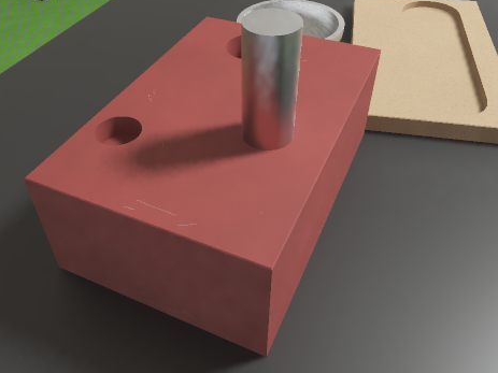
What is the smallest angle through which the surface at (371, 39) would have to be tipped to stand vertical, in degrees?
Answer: 90
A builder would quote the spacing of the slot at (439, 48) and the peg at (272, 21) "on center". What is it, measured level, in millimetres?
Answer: 220
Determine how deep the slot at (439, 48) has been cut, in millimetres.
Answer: 6
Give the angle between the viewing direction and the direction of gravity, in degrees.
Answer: 46
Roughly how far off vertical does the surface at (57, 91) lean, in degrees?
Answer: 90
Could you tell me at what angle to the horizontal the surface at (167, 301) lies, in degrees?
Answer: 90
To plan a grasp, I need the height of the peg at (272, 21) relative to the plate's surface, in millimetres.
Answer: 55
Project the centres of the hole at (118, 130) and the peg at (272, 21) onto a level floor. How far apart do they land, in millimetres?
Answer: 70
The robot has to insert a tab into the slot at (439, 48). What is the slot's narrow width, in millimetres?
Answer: 48
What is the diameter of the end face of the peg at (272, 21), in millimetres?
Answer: 24
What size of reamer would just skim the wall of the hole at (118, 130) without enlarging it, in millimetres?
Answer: 23
